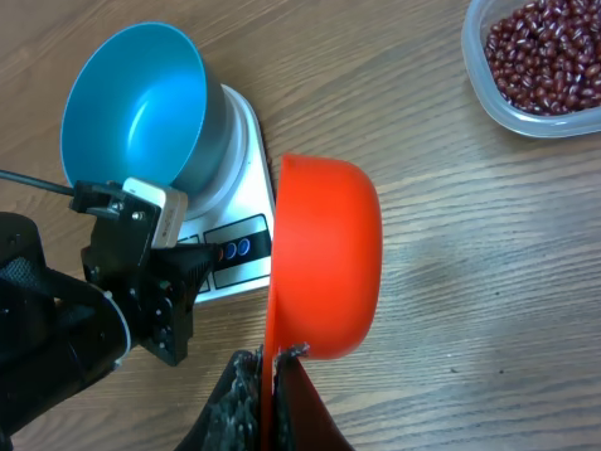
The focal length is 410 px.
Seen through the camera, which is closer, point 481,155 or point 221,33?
point 481,155

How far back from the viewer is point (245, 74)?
421 mm

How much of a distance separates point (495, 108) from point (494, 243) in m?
0.10

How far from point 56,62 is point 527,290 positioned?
631mm

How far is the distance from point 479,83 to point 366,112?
11.7cm

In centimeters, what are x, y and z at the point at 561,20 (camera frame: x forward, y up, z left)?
(27.5, 13.3, -16.9)

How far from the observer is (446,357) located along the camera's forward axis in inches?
12.28

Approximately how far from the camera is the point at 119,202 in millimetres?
264

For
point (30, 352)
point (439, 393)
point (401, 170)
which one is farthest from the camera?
point (401, 170)

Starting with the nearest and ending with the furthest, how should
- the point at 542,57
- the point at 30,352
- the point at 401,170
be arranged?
the point at 30,352 < the point at 542,57 < the point at 401,170

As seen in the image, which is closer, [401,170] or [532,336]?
[532,336]

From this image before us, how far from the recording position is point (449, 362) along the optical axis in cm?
31.1

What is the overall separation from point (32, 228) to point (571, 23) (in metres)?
0.35

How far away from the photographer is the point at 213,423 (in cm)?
6.1

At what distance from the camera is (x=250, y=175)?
1.227ft

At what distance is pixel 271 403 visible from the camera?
0.245 feet

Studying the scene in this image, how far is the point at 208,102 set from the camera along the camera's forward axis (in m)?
0.31

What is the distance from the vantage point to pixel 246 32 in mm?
429

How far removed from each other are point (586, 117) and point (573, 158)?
73 mm

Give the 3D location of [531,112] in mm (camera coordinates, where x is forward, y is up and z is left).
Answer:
(272, 73, -148)

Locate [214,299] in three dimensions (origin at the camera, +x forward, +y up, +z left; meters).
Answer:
(0.390, -0.071, 0.083)

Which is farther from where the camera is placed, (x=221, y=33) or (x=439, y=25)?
(x=221, y=33)
